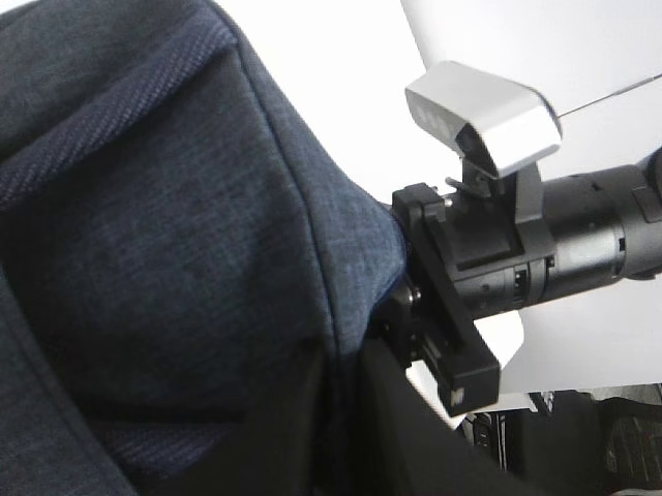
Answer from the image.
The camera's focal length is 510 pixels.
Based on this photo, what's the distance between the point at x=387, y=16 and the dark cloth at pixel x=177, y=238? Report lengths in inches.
28.4
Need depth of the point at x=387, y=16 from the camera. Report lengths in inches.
29.6
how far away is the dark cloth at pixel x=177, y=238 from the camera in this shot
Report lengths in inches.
4.5
